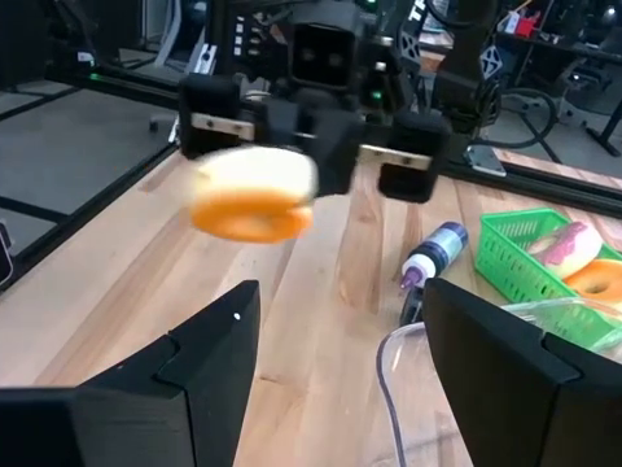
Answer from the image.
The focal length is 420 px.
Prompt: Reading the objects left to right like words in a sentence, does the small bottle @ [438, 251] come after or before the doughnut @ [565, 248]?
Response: before

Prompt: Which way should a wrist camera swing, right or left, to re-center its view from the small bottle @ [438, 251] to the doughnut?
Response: right

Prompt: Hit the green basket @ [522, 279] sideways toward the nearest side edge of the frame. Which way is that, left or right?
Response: right

